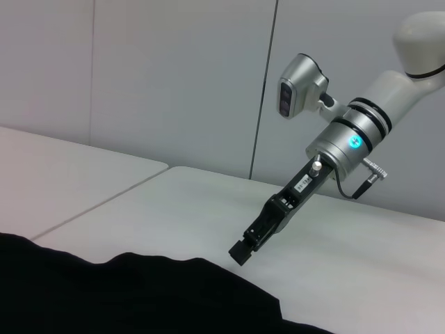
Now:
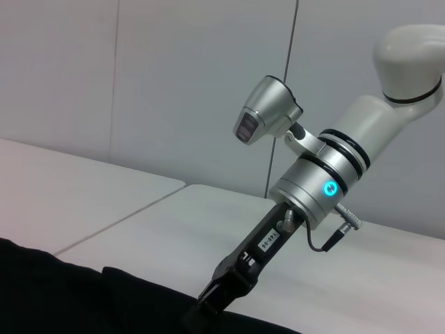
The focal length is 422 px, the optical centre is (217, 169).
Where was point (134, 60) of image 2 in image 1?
[113, 38]
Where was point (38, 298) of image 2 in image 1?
[13, 284]
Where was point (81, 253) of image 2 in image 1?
[59, 238]
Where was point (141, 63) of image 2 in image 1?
[121, 41]
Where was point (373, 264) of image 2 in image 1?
[358, 243]
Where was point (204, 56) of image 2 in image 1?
[185, 34]
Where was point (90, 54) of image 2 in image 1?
[67, 32]
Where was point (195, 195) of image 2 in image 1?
[179, 177]
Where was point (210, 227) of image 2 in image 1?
[193, 210]
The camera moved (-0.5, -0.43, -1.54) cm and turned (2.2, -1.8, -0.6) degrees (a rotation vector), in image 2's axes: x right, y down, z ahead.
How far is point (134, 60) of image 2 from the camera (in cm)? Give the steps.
In image 1: (113, 38)
Lens distortion: small
Corrected for the turn = (113, 38) rotated by (-2.2, 1.8, 0.6) degrees = (129, 55)
Disparity in x = 129 - 134 = -5 px, too small to triangulate
Depth by eye ≈ 92.9 cm
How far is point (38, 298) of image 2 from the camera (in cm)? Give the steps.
In image 1: (13, 284)
Lens distortion: small
Corrected for the turn = (13, 284) rotated by (-2.2, 1.8, 0.6) degrees = (26, 298)
Disparity in x = 26 - 38 = -12 px
Pixels from centre = 26 - 217 = -191 px
Depth = (focal length * move right - pixels from centre * move ahead) / disparity = (422 * (-0.5) - (-191) * (-1.54)) / (-12) = (-211 - 294.14) / (-12) = -505.14 / (-12) = 42.1 cm
